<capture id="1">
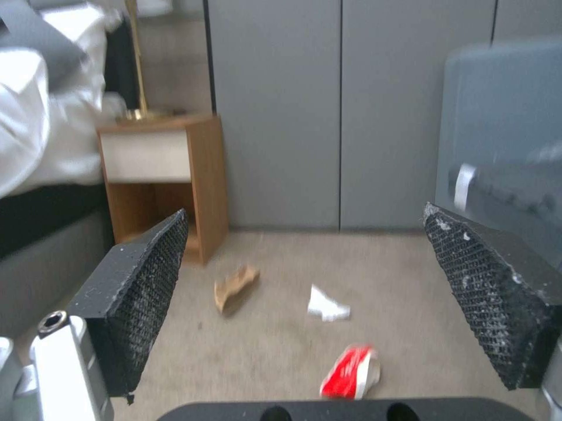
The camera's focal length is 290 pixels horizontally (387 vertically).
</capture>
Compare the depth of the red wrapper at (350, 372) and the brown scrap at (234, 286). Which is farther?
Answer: brown scrap
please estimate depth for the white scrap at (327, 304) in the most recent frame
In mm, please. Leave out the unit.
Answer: 912
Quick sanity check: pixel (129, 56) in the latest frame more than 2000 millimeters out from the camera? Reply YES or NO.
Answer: NO
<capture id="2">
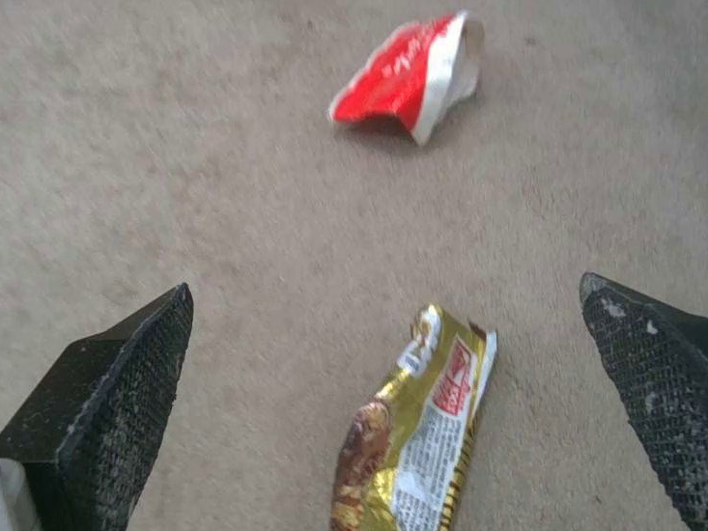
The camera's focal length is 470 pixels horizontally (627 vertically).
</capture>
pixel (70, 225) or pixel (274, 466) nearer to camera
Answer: pixel (274, 466)
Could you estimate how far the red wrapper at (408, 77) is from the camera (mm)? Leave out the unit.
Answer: 409
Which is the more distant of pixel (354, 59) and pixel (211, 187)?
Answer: pixel (354, 59)
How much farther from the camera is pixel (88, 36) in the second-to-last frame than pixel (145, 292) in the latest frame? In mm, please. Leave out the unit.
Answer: 765
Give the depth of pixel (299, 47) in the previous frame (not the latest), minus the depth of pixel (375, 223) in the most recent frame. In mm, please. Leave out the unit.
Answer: 724
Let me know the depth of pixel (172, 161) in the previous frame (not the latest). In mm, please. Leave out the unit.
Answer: 1058
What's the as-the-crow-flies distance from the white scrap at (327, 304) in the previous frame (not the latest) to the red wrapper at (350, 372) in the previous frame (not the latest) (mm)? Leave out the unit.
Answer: 263
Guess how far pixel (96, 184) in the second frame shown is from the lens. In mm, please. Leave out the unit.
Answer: 391
